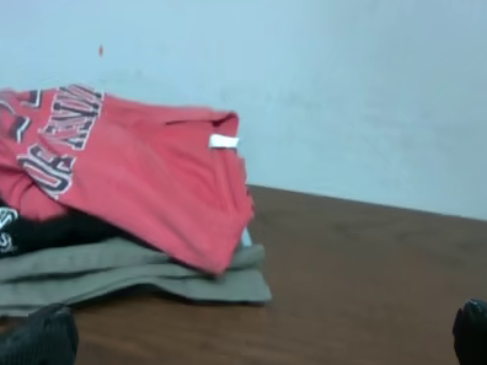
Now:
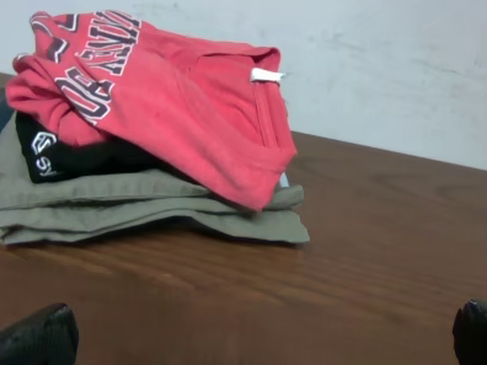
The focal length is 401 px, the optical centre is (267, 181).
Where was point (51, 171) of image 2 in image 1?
[11, 247]
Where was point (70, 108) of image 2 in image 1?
[32, 183]
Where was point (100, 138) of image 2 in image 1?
[61, 211]
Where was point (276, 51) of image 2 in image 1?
[234, 115]
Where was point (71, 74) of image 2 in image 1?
[34, 151]
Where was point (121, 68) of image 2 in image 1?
[83, 142]
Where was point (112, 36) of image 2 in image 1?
[75, 110]
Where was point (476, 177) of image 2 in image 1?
[433, 221]
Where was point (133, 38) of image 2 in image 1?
[95, 111]
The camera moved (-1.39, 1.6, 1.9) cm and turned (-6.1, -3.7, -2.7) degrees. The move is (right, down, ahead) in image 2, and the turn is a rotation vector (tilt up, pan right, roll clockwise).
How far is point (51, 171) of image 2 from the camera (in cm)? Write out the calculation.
Same point in image 1: (11, 247)
Lens distortion: small
Corrected for the turn = (11, 247) rotated by (6.1, 3.7, 2.7) degrees = (47, 191)
Shift in y = 191 - 171 = 20 px
Pixels from centre = 191 - 181 = 10 px
Depth = (focal length * move down - pixels from centre * move ahead) / shift = (401 * 1.6 - 10 * 1.9) / 20 = (641.6 - 19) / 20 = 622.6 / 20 = 31.1 cm
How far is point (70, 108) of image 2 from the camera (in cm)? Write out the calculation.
Same point in image 1: (32, 183)
Lens distortion: small
Corrected for the turn = (32, 183) rotated by (6.1, 3.7, 2.7) degrees = (65, 131)
Shift in y = 131 - 108 = 23 px
Pixels from centre = 131 - 181 = -50 px
Depth = (focal length * move down - pixels from centre * move ahead) / shift = (401 * 1.6 - (-50) * 1.9) / 23 = (641.6 - (-95)) / 23 = 736.6 / 23 = 32.0 cm
